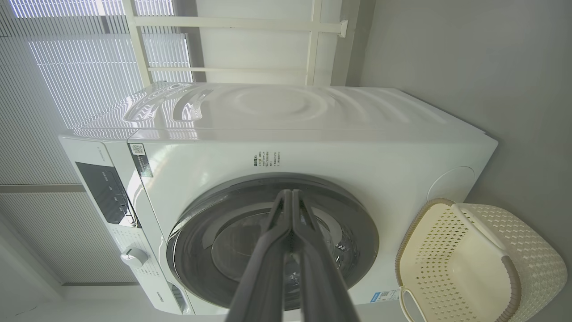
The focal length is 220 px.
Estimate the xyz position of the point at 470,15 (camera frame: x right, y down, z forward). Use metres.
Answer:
(0.443, -0.384, 0.490)

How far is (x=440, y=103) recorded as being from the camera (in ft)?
1.955

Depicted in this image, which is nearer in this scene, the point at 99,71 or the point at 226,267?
the point at 226,267

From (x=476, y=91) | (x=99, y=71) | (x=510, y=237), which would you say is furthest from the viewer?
(x=99, y=71)

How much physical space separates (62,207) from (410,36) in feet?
7.037

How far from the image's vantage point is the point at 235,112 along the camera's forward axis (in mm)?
479

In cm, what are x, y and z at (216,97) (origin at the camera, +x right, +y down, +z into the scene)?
(-17.4, -21.0, 57.1)

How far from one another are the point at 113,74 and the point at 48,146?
26.84 inches

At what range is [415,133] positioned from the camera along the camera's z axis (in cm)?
42.7

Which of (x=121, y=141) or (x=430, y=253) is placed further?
(x=430, y=253)

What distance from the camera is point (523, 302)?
288mm

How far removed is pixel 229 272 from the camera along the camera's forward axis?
1.890 ft

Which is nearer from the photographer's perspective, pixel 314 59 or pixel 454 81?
pixel 454 81

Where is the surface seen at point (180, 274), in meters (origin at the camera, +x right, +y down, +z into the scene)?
(-0.228, 0.212, 0.481)

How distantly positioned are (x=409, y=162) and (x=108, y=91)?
1516 millimetres

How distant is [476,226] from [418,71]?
1.770 feet

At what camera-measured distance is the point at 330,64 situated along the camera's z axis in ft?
4.088

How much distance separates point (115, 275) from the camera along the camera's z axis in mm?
1807

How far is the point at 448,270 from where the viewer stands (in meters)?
0.561

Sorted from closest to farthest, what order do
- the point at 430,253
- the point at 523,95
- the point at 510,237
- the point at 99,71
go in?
the point at 510,237, the point at 523,95, the point at 430,253, the point at 99,71

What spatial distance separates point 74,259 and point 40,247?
0.242m

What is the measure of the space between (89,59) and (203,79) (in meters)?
0.583

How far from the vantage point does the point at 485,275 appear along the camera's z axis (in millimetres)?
473
